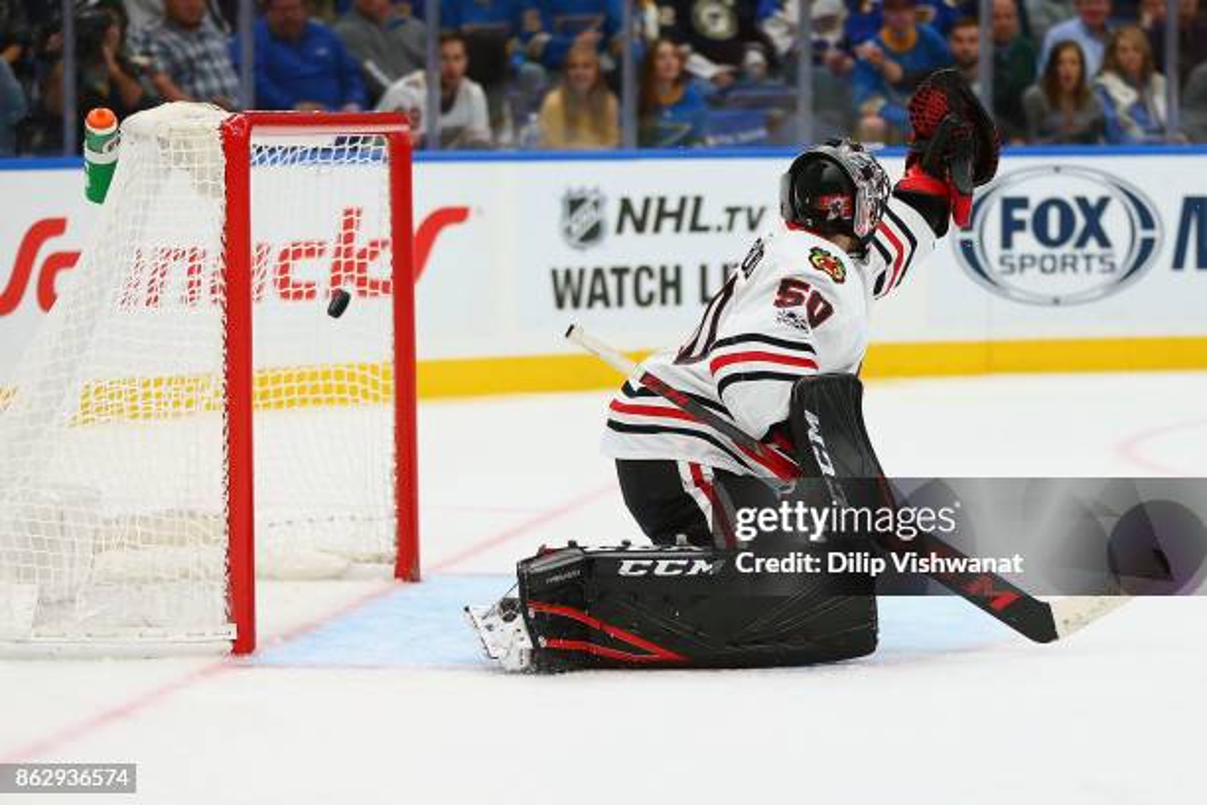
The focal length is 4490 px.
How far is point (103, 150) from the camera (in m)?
8.453
